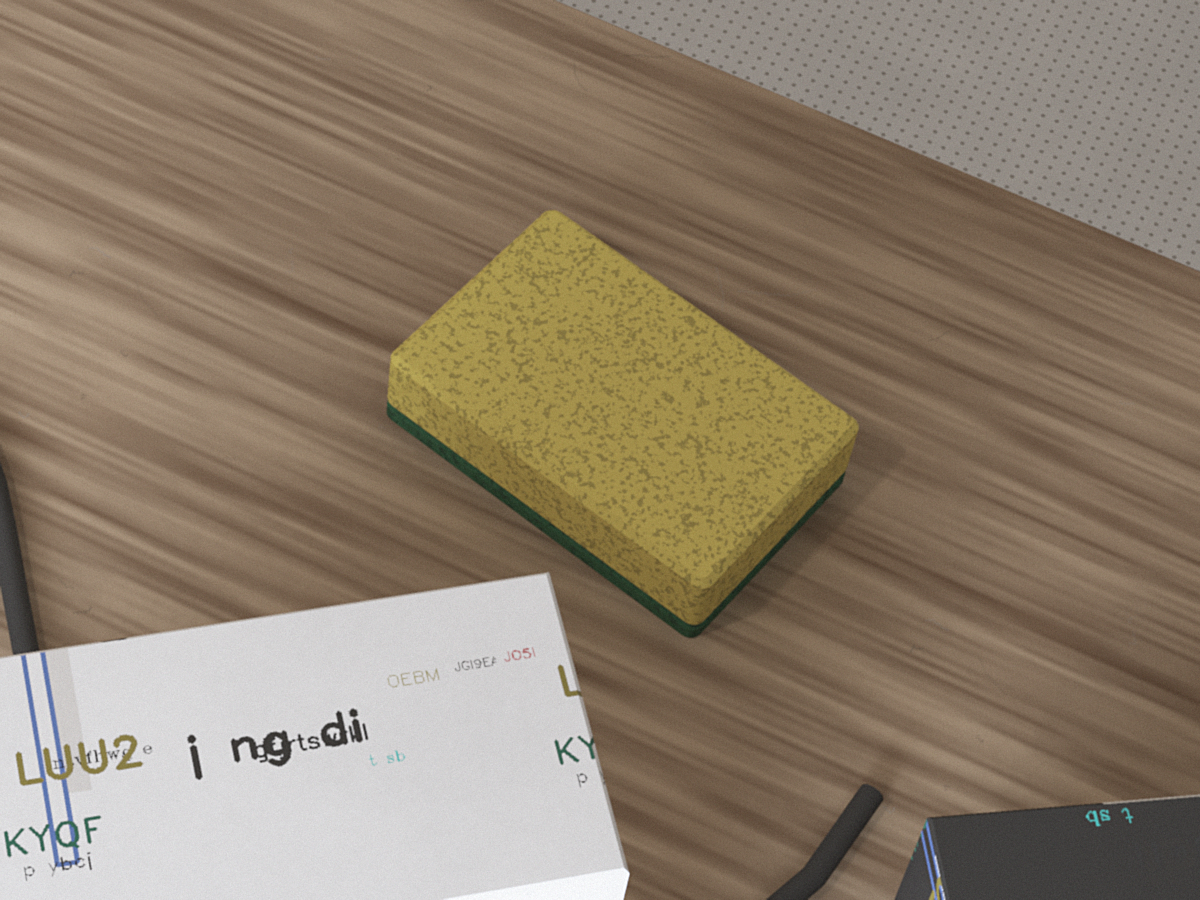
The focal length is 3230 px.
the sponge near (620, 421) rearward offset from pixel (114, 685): 0.274 metres
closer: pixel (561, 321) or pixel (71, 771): Pixel (71, 771)
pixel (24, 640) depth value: 0.821 metres
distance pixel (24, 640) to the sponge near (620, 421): 0.164 metres
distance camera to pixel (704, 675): 0.843 metres
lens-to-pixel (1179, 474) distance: 0.893 metres
